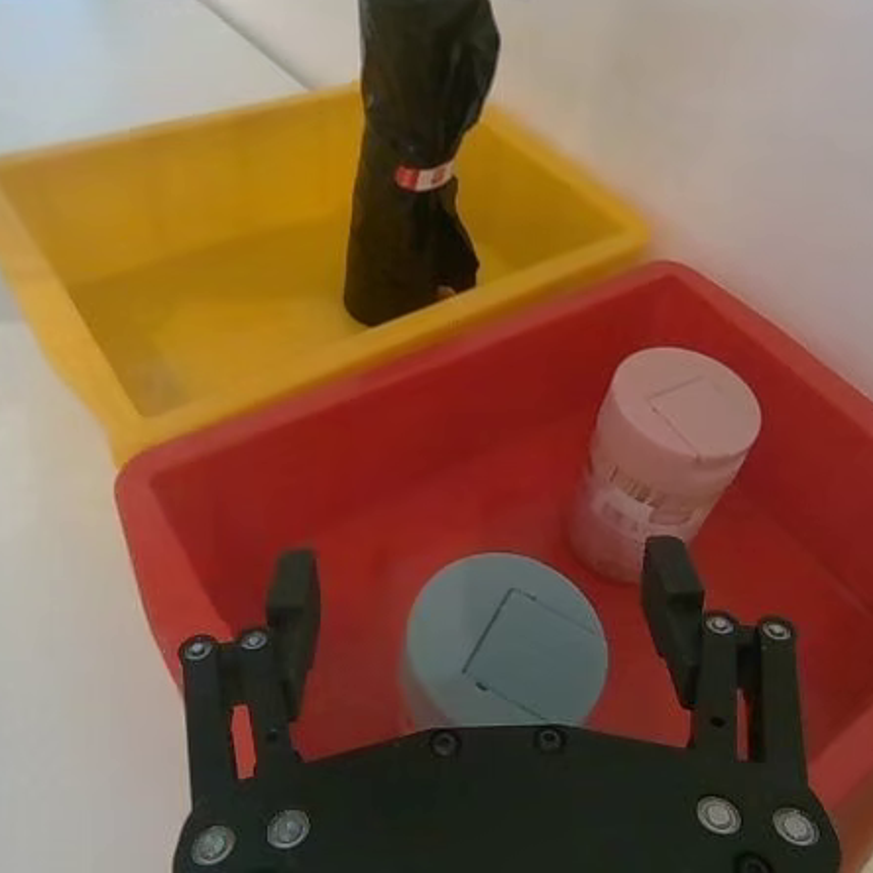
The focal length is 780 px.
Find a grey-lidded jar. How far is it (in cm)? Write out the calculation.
Pixel: (506, 651)
Edges: (405, 640), (606, 638)
Apparent size = sqrt((606 - 405)^2 + (640 - 638)^2) = 201 px
Physical size ≈ 5.0 cm
Distance = focal length * physical size / apparent size = 780 * 5.0 / 201 = 19.4 cm
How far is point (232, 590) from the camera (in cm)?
27.9
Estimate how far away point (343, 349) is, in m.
0.27
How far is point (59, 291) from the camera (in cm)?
27.9
